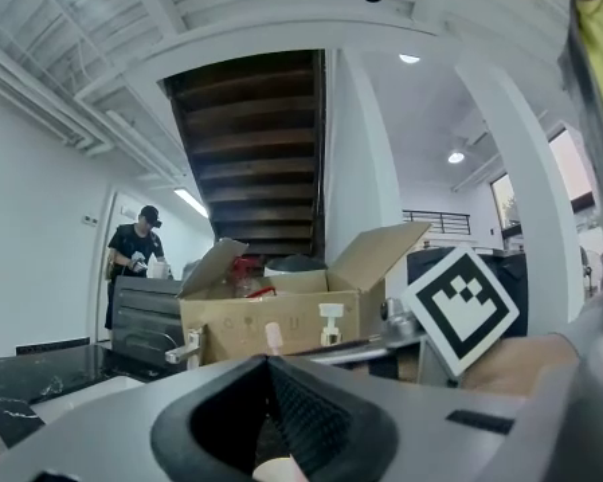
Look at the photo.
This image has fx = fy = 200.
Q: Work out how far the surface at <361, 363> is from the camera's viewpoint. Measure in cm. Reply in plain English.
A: The distance between the lens and the surface at <361, 363> is 13.3 cm.
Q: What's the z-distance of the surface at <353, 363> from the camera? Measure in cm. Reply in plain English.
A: From the viewpoint of this photo, the surface at <353, 363> is 13.4 cm away.
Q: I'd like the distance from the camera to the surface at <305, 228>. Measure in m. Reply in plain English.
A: The range from the camera to the surface at <305, 228> is 2.476 m.
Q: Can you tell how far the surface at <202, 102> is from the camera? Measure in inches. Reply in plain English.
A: The surface at <202, 102> sits 58.1 in from the camera.
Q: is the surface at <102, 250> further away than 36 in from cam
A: Yes
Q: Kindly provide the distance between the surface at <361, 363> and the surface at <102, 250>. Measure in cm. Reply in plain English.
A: distance from the surface at <361, 363> to the surface at <102, 250> is roughly 286.0 cm
